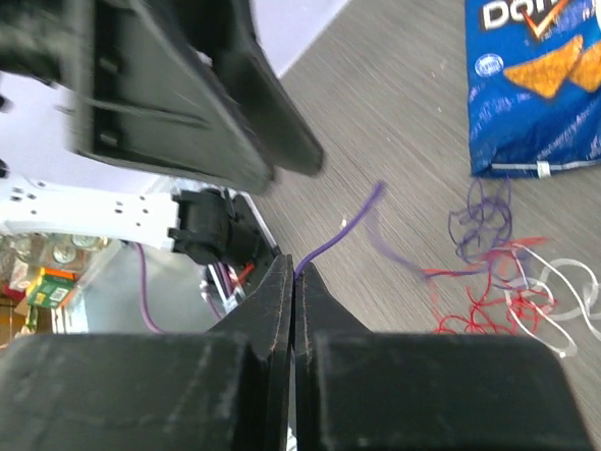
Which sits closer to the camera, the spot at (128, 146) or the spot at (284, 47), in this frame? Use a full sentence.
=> In this photo, of the spot at (128, 146) and the spot at (284, 47), the one closer to the camera is the spot at (128, 146).
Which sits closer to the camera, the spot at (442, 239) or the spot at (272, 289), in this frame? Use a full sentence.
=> In this photo, of the spot at (442, 239) and the spot at (272, 289), the one closer to the camera is the spot at (272, 289).
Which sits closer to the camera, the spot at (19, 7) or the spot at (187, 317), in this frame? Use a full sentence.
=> In this photo, of the spot at (19, 7) and the spot at (187, 317), the one closer to the camera is the spot at (19, 7).
